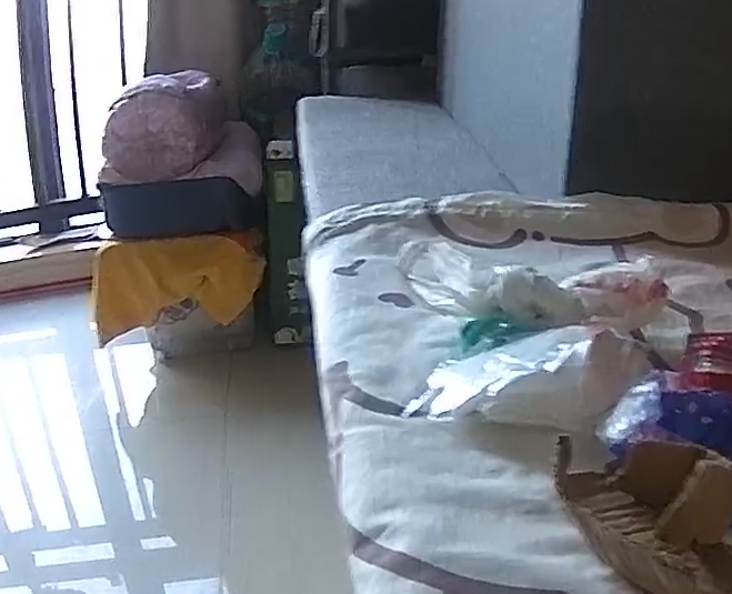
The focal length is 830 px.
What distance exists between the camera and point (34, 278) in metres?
2.18

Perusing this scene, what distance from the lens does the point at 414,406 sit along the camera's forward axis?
1.588ft

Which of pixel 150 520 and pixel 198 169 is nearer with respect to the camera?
pixel 150 520

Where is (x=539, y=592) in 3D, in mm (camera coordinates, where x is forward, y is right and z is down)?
(338, 74, 128)

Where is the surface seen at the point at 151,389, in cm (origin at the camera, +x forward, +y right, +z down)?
(165.3, -44.2, 17.3)

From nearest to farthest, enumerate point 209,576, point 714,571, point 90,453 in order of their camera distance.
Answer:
point 714,571
point 209,576
point 90,453

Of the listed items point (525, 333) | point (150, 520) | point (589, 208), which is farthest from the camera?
point (150, 520)

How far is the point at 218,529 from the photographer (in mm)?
1242

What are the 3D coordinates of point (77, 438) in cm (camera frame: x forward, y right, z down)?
(151.3, -56.3, 24.5)

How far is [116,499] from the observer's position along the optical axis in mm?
1325

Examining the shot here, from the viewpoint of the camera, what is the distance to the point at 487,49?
3.474 ft

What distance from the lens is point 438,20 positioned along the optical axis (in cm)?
137.2

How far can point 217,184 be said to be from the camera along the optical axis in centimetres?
159.1

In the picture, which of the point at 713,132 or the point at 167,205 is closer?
the point at 713,132

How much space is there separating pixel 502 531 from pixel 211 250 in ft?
4.27

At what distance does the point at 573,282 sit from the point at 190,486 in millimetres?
958

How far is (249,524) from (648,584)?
3.262ft

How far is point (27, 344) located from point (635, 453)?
1.80 metres

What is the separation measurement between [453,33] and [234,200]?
56.5cm

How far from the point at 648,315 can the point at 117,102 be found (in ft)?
4.31

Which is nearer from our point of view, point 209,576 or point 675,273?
point 675,273

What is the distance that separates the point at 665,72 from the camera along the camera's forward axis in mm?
734

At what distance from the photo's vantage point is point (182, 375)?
169.6 cm
